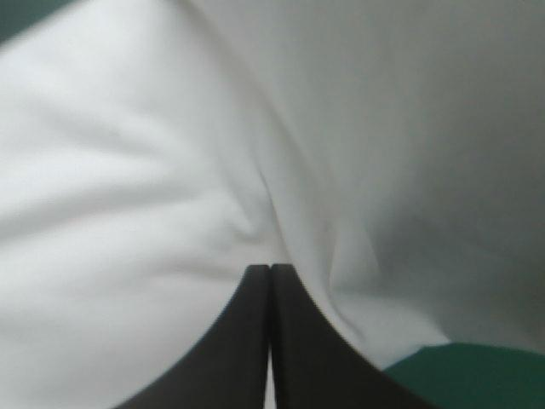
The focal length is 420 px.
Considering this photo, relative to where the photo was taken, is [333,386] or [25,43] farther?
[25,43]

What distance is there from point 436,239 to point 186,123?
143 mm

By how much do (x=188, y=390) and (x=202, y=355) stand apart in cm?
1.1

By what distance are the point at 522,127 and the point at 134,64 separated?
0.679 ft

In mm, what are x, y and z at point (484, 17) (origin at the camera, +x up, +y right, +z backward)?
(89, 115, -228)

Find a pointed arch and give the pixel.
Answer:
(270, 269)

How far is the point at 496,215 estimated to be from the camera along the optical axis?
23.0cm

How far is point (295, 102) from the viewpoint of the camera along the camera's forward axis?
0.681ft

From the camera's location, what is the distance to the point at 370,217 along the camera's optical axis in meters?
0.218

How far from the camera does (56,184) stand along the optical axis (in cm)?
18.8

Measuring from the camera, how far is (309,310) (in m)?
0.090

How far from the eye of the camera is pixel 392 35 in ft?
0.708

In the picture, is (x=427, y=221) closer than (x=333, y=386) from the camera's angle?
No

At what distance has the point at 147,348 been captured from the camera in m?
0.197

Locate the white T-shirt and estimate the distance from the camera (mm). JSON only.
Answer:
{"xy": [170, 170], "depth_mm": 197}

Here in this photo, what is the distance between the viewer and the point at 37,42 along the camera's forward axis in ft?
0.604

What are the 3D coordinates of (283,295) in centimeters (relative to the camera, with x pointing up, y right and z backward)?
(-2.6, 0.3, -9.7)

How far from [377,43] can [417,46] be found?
0.073 feet
